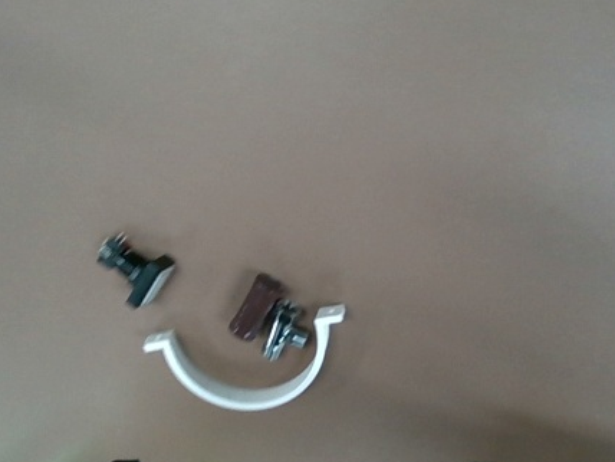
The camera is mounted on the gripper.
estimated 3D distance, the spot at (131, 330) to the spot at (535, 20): 461 mm.
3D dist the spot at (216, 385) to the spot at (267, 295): 127 mm.
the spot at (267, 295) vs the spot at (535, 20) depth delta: 69 mm.
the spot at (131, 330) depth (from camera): 565 mm.
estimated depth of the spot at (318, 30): 465 mm.
